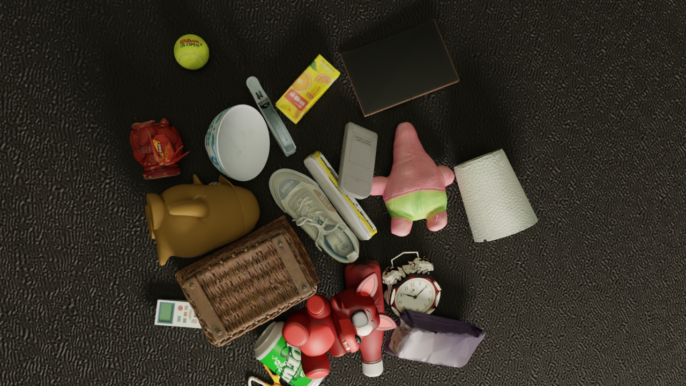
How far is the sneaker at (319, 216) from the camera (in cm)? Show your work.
Edges: (274, 171), (357, 258)
True size across the view ≈ 23.9 cm
Size in pixels = √((357 - 274)² + (258 - 171)²) = 120 px
Focal length ≈ 490 px
Distance = focal length × true size / size in pixels = 490 × 23.9 / 120 = 97.6 cm
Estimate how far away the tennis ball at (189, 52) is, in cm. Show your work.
Edges: (173, 52), (209, 52)
True size across the view ≈ 6.9 cm
Size in pixels = 209 - 173 = 36 px
Distance = focal length × true size / size in pixels = 490 × 6.9 / 36 = 93.9 cm
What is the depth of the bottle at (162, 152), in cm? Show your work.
Edges: (162, 119), (162, 178)
True size across the view ≈ 11.2 cm
Size in pixels = 178 - 119 = 59 px
Distance = focal length × true size / size in pixels = 490 × 11.2 / 59 = 93.0 cm
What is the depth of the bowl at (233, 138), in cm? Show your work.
Edges: (241, 104), (241, 181)
True size across the view ≈ 14.9 cm
Size in pixels = 181 - 104 = 77 px
Distance = focal length × true size / size in pixels = 490 × 14.9 / 77 = 94.8 cm
